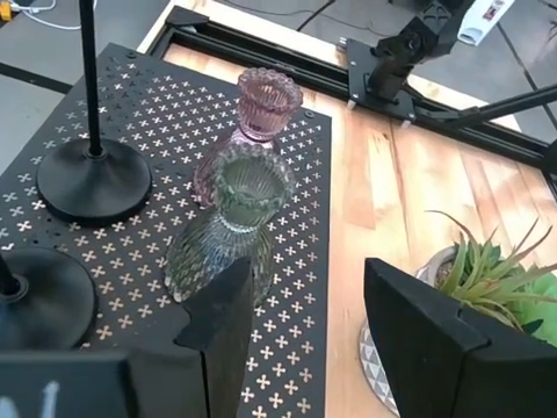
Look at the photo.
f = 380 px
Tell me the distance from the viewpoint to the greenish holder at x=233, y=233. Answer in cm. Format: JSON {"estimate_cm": 18.8}
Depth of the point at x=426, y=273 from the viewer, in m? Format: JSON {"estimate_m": 0.309}
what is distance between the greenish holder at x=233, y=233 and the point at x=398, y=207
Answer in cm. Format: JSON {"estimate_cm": 39.9}
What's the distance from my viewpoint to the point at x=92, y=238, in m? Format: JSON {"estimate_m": 0.222}
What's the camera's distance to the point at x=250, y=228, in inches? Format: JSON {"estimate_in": 7.2}
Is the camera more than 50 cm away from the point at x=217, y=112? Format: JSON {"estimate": false}
